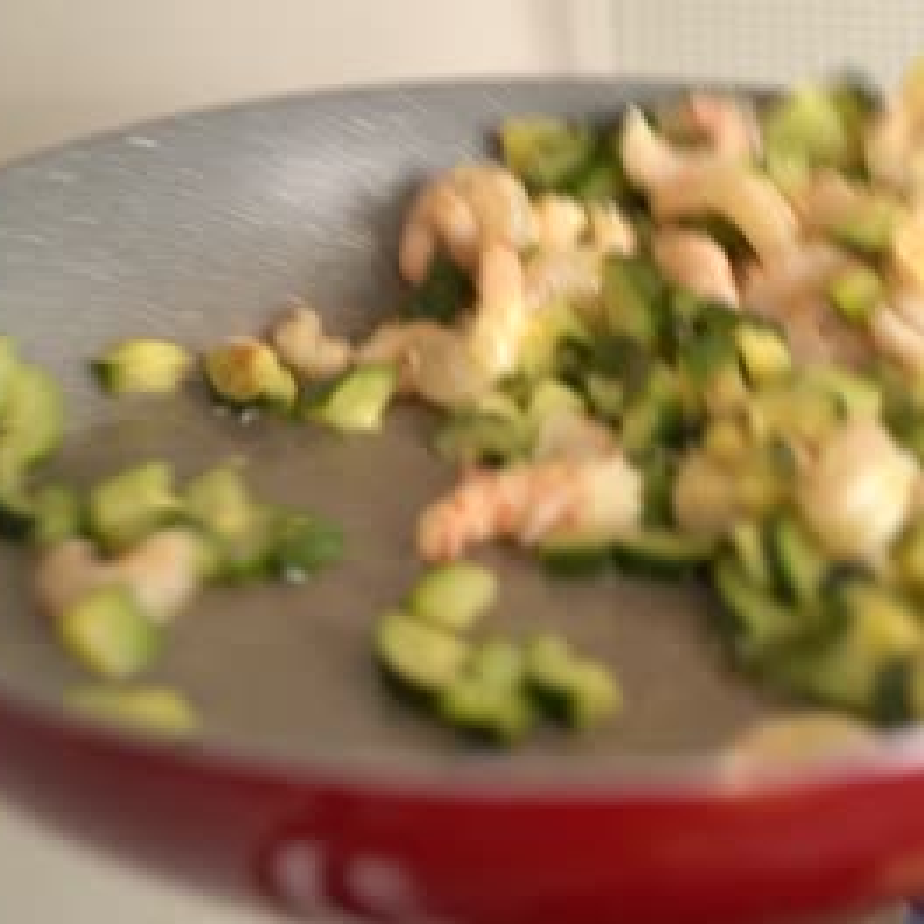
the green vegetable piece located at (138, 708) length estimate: 0.022 m.
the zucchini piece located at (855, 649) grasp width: 0.018 m.
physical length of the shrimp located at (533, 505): 0.042 m.
